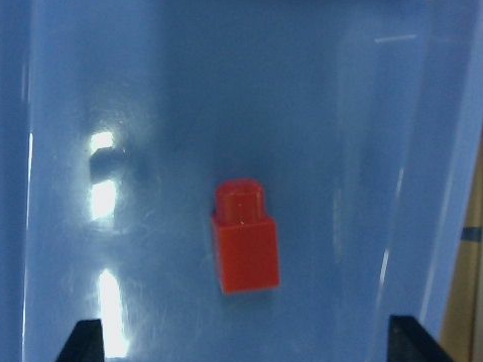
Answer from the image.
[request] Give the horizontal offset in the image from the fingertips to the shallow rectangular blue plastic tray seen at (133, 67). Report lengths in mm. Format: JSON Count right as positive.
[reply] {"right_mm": -55}
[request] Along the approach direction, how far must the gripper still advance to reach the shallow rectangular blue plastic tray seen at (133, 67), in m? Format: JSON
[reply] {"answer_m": 0.121}
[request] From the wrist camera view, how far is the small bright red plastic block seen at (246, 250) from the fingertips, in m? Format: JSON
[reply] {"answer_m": 0.097}
